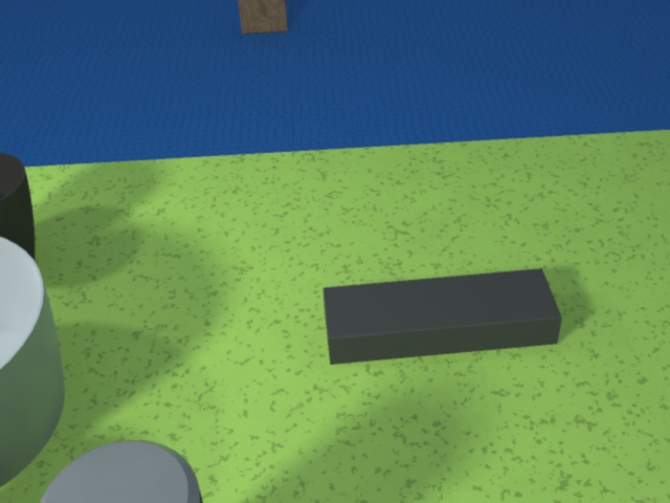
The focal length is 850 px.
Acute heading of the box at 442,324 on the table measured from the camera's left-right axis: 5°
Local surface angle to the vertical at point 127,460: 90°
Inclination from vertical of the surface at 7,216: 7°
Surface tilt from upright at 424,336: 0°
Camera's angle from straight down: 49°
